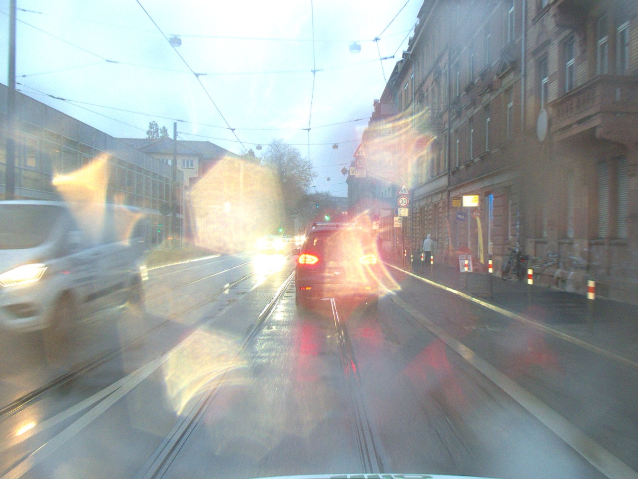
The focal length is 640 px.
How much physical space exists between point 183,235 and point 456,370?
56107mm

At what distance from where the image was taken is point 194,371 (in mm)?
7281

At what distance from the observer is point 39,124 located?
29868 mm

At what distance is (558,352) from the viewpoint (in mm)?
10506

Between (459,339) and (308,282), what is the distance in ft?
13.4

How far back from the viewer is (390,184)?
115 ft

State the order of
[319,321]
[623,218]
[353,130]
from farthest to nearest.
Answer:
[353,130]
[623,218]
[319,321]

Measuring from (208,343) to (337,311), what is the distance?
14.3ft

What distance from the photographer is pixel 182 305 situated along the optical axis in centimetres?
1398

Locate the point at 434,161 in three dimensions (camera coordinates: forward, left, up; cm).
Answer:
(4008, -727, 464)

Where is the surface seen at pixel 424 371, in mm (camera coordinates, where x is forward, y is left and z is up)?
(7445, -1226, -1455)

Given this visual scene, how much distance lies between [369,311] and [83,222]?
19.2ft

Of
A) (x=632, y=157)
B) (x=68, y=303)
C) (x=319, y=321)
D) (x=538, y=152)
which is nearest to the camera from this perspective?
(x=68, y=303)

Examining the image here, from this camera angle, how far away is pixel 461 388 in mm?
6594

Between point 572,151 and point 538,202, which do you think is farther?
point 538,202

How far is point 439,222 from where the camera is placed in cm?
3868

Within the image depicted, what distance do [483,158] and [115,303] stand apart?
20.3 m

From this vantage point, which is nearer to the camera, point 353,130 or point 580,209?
point 580,209

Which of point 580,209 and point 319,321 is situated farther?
point 580,209

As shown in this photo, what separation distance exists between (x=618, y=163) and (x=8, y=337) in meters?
13.7

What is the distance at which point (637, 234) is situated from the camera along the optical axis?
14.1 m

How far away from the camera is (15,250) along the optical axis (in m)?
8.84

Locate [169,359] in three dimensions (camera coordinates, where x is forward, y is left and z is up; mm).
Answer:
(7992, 1825, -1394)
